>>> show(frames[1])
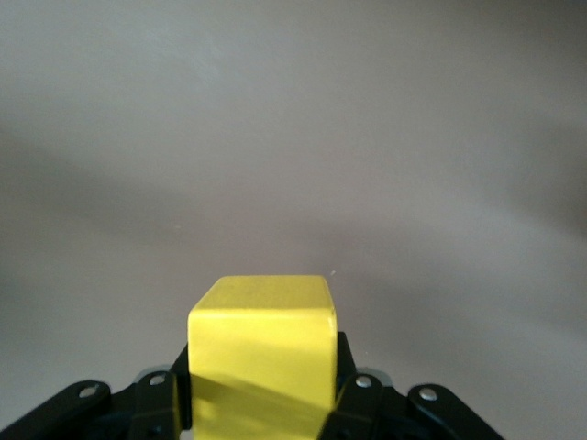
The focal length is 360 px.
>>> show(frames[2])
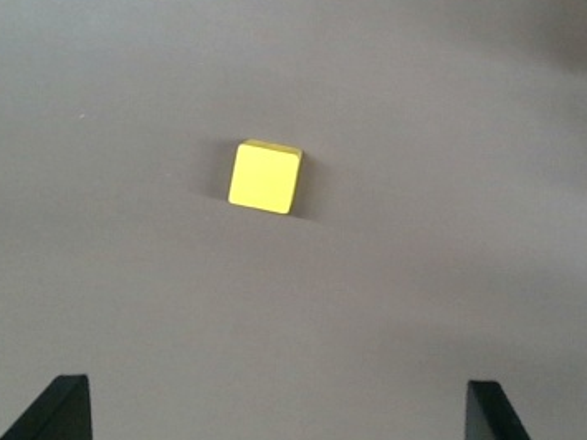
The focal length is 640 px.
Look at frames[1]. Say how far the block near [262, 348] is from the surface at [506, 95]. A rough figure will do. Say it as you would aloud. Fourteen inches
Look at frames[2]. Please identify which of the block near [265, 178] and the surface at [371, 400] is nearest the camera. The block near [265, 178]
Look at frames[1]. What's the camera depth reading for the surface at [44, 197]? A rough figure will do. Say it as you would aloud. Fifteen inches
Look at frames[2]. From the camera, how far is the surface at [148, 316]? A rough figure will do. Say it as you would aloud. Twenty-four inches
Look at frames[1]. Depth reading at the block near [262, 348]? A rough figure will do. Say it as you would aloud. Five inches
